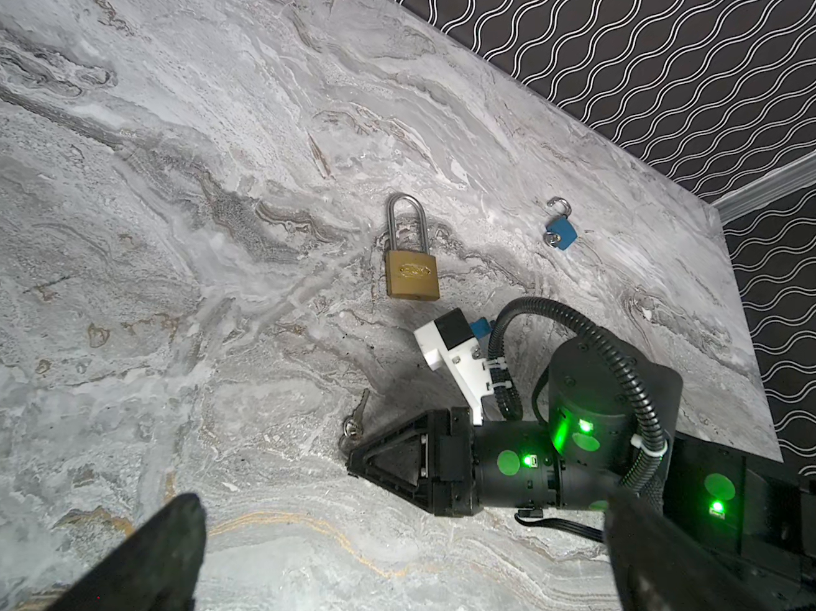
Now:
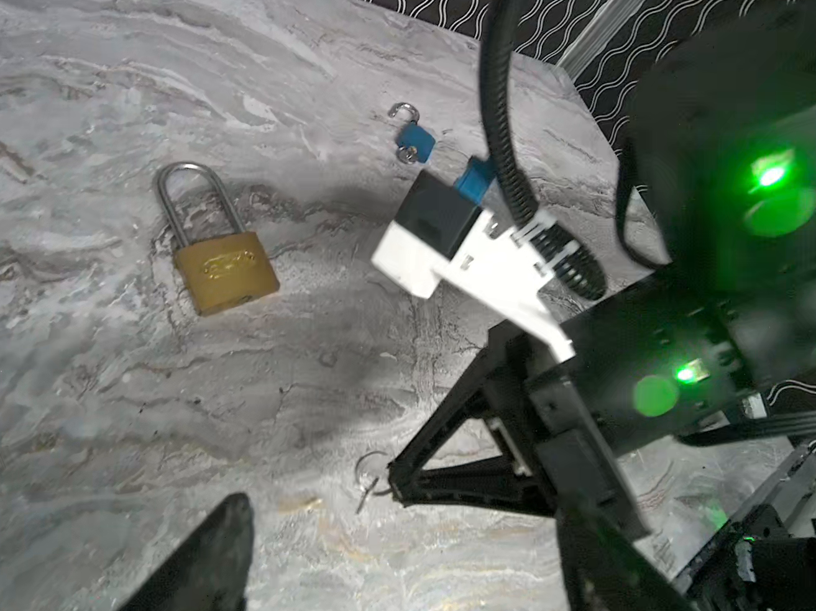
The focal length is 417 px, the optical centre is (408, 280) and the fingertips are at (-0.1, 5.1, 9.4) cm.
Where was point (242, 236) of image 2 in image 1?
[426, 256]
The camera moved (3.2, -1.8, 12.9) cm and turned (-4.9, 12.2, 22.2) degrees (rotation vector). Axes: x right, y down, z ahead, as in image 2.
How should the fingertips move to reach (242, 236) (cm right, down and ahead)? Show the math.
Match in image 1: (426, 256)
Lens distortion: small
Without the rotation = (426, 256) rotated by (4.9, -12.2, -22.2) degrees = (321, 232)
Parallax in x = 321 - 242 = 79 px
Pixels from centre = 321 - 408 = -87 px
Depth = (focal length · move right - pixels from centre · move ahead) / parallax = (417 · 3.2 - (-87) · 12.9) / 79 = (1334.4 - (-1122.3)) / 79 = 2456.7 / 79 = 31.1 cm
Right of the camera ≈ -12.3 cm
Down from the camera ≈ -3.0 cm
From the fingertips = (right, down, depth) - fingertips = (-12.3, -3.0, 31.1) - (-0.1, 5.1, 9.4) = (-12.2, -8.1, 21.7) cm
Between the fingers? no
